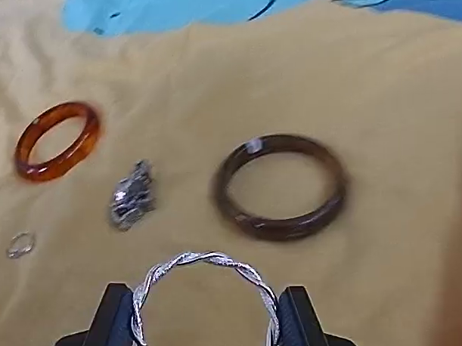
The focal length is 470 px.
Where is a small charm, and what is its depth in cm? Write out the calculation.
Pixel: (134, 193)
Edges: (111, 222), (151, 179)
Size in pixels = sqrt((151 - 111)**2 + (222 - 179)**2) = 59 px
Physical size ~ 3.7 cm
Distance from the camera = focal length * physical size / size in pixels = 470 * 3.7 / 59 = 29.5 cm
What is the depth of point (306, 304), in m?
0.108
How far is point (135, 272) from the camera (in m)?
0.244
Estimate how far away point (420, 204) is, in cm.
22.5
